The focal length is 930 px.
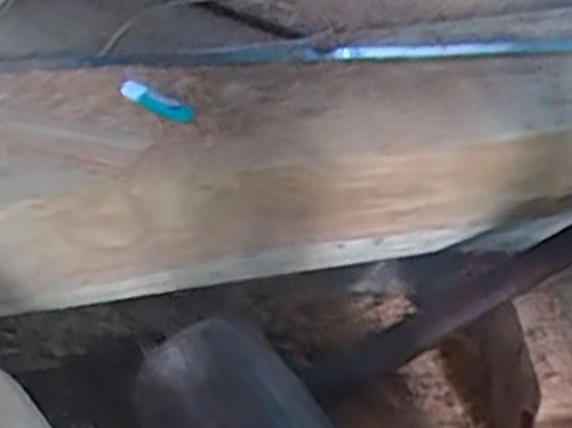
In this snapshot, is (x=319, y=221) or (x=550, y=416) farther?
(x=319, y=221)

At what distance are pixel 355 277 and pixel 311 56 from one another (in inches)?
12.20

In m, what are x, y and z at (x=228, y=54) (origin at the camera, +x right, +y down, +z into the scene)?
(-0.078, -0.219, 1.278)

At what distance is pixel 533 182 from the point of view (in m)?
1.179

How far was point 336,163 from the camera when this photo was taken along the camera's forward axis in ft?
3.569

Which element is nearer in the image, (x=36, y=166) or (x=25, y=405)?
(x=25, y=405)

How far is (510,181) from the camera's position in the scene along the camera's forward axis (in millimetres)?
1167

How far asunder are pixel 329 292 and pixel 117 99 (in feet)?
1.302

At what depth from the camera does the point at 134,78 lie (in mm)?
1153

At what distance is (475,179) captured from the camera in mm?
1153

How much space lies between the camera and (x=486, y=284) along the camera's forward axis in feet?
3.584

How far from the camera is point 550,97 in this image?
1193 millimetres

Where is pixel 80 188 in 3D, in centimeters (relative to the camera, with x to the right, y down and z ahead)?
(-22.7, -2.8, 102.1)

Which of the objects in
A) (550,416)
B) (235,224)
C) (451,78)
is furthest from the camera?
(451,78)

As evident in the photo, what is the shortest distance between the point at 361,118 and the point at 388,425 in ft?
1.221

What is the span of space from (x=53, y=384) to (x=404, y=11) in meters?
1.295

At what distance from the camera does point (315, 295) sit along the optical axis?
128.8cm

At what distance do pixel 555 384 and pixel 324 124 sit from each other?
0.394 meters

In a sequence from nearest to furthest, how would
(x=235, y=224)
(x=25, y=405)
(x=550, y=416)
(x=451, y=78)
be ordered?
(x=25, y=405) → (x=550, y=416) → (x=235, y=224) → (x=451, y=78)

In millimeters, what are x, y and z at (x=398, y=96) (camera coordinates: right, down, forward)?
(140, -147, 1177)

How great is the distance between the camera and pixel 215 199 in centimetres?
106.4

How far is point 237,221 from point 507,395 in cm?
36.7

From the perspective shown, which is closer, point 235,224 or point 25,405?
point 25,405
